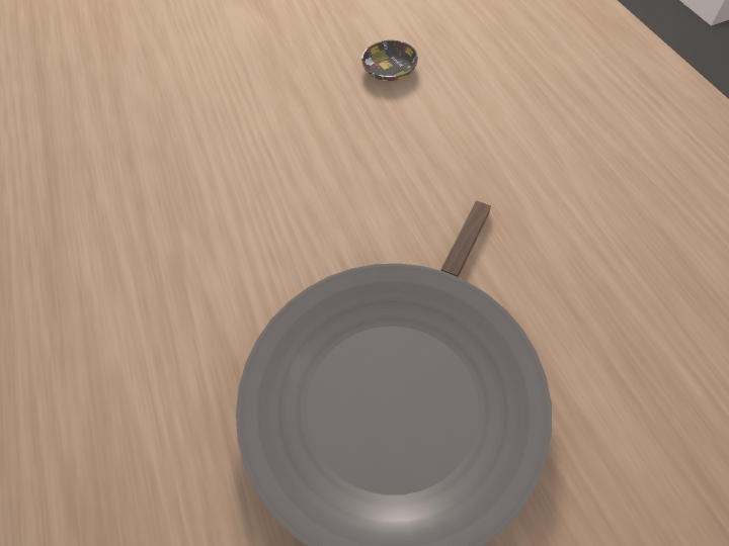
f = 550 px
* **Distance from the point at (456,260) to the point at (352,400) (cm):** 15.2 cm
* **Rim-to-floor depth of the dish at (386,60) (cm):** 1.2 cm
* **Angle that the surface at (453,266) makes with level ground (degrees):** 1 deg
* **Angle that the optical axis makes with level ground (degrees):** 58 deg
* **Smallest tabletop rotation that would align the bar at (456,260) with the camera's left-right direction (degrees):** 63 deg
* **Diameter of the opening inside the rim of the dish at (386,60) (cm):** 6.1 cm
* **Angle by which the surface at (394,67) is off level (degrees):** 0 deg
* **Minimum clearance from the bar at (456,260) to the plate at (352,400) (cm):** 1.6 cm
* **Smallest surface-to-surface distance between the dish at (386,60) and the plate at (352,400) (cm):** 25.0 cm
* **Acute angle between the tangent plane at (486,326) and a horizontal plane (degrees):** 27 deg
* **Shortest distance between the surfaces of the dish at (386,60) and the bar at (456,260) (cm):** 18.8 cm
